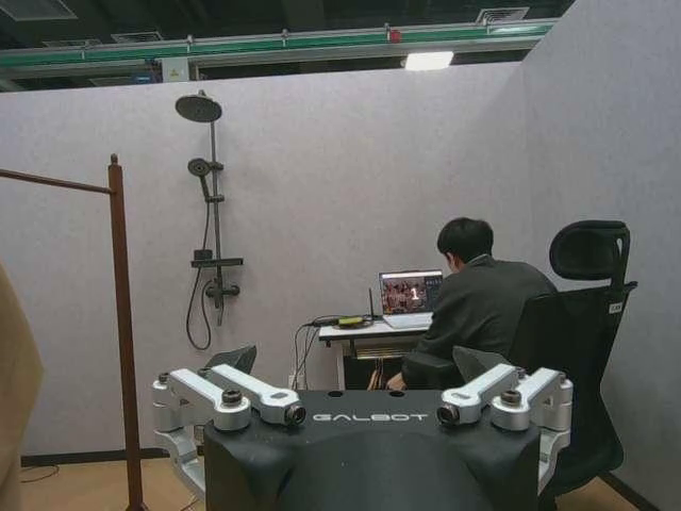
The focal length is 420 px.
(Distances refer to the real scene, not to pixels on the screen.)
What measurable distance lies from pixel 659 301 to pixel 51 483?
9.497ft

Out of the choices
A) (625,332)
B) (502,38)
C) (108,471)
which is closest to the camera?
(625,332)

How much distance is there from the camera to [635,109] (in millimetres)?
1511

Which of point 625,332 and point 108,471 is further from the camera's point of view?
point 108,471

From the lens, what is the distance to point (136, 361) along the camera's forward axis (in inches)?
92.84

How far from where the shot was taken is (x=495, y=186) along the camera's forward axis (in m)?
2.365

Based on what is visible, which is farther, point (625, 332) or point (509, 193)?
point (509, 193)

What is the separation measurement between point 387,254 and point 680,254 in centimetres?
131.2

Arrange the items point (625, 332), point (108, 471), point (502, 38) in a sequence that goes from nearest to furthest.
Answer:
point (625, 332)
point (108, 471)
point (502, 38)

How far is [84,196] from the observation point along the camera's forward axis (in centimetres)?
236.4

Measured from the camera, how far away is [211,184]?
2.360 m

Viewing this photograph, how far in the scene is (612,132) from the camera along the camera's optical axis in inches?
64.71

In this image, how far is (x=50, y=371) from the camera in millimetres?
2318

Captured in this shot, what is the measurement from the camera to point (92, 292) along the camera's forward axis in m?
2.368

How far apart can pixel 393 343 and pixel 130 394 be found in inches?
44.89

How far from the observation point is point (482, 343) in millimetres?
1234

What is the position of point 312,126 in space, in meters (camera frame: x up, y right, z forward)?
(0.756, -0.133, 2.376)

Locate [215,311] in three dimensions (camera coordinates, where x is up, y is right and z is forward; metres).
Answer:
(-0.301, -0.680, 2.358)

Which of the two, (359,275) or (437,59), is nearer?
(359,275)

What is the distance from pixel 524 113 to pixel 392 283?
1260 millimetres

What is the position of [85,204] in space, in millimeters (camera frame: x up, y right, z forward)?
(308, -1437, 2377)

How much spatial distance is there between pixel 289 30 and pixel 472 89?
2.913m

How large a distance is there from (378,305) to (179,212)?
1.249 meters
